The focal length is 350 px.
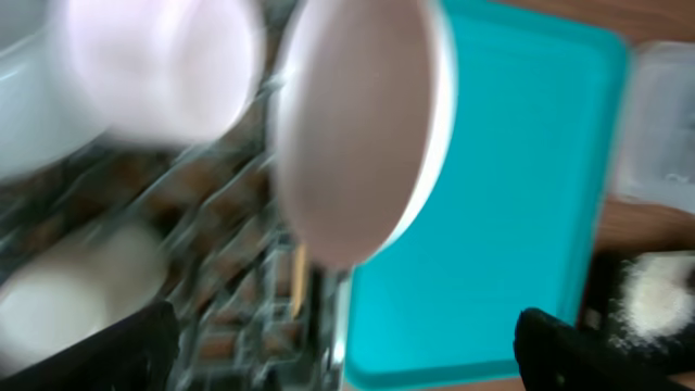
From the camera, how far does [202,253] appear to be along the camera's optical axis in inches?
12.44

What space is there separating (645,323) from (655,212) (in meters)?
0.163

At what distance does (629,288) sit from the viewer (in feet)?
1.560

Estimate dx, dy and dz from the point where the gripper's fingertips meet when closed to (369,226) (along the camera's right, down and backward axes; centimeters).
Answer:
(1.2, -1.8, -8.9)

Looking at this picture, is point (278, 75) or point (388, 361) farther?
point (388, 361)

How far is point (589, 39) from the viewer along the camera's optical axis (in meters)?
0.373

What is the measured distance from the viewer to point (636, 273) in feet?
1.552

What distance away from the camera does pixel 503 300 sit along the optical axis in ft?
1.392

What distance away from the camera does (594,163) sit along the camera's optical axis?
41.5 cm

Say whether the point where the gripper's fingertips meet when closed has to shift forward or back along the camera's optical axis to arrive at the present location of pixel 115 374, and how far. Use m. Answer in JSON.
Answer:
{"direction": "back", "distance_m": 0.024}

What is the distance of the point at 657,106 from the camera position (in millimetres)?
421

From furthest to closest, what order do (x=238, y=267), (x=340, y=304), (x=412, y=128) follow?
(x=238, y=267) → (x=340, y=304) → (x=412, y=128)

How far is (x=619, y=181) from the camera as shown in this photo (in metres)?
0.432

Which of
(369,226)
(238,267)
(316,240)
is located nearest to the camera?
(369,226)

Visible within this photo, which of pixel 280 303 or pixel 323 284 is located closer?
pixel 323 284

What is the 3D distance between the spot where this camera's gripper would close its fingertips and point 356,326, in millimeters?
304

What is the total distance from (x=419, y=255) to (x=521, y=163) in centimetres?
15.4

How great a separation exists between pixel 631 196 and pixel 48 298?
0.581 m

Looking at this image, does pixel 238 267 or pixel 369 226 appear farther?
pixel 238 267

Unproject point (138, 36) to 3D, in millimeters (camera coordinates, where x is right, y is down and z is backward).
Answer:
(-99, -76, -165)

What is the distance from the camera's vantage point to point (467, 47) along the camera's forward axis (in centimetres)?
34.8

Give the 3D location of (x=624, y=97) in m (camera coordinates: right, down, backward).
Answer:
(0.320, -0.116, -0.405)

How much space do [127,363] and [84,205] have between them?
0.883ft

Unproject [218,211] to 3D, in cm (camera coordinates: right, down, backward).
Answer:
(-11.6, 1.3, -31.4)

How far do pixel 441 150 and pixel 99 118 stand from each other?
17.8cm

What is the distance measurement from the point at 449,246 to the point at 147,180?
302 mm

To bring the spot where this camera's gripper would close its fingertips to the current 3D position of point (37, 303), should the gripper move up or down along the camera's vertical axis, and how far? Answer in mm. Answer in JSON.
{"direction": "down", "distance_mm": 25}
